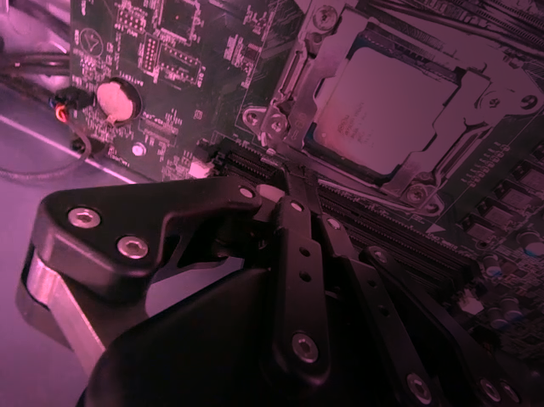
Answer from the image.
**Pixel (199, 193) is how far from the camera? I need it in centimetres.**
about 9.9 centimeters

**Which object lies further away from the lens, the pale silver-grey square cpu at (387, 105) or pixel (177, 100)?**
pixel (177, 100)

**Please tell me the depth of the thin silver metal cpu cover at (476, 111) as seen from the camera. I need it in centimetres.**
about 12.6 centimeters

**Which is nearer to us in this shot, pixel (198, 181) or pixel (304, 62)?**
pixel (198, 181)

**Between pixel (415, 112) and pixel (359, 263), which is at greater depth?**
pixel (415, 112)

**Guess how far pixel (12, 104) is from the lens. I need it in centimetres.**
about 19.8 centimeters

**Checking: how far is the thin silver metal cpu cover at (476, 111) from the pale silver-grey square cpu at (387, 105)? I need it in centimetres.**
about 3.3 centimeters

